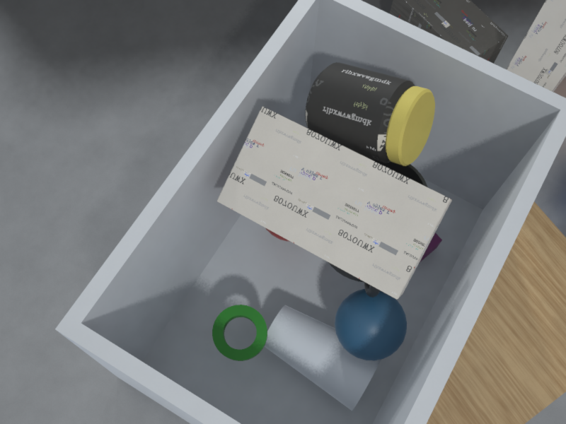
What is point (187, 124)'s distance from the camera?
799 millimetres

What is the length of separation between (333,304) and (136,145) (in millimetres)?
299

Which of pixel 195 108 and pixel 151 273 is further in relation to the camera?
pixel 195 108

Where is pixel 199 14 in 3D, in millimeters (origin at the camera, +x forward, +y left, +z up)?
(863, 109, 257)

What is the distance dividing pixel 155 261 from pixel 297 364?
18.1 cm

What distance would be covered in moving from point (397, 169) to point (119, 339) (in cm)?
29.4

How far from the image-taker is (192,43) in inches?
33.27

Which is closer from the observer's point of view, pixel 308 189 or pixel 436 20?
pixel 308 189

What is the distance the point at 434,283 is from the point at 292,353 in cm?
18.8

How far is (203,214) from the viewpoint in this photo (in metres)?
0.62

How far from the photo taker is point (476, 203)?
2.486ft

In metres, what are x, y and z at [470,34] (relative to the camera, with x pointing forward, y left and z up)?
(0.761, -0.215, 0.203)

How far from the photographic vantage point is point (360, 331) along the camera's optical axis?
0.59m

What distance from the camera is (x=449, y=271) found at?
73.2cm

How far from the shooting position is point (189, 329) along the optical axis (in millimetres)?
700

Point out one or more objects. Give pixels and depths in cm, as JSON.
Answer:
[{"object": "box", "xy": [333, 202], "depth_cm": 53.5}]

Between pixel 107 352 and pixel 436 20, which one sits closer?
pixel 107 352

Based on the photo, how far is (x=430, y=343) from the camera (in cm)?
56.3
